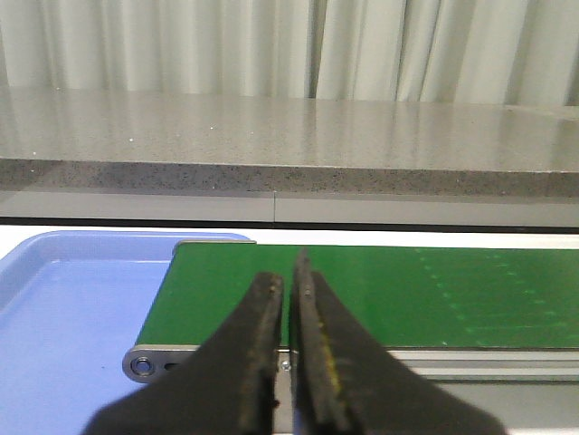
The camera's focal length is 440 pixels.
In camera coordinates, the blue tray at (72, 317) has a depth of 0.417 meters.
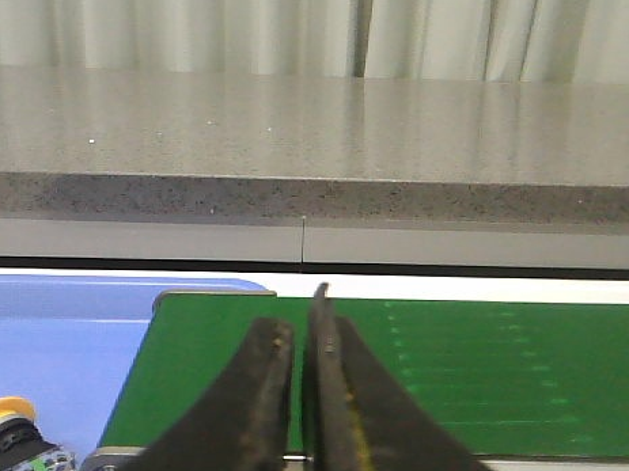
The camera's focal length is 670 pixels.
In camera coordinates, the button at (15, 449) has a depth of 0.345 meters.
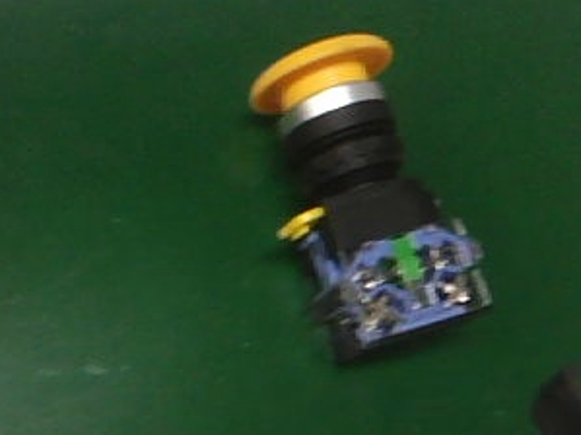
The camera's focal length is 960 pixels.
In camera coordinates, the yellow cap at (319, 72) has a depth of 0.269 meters.
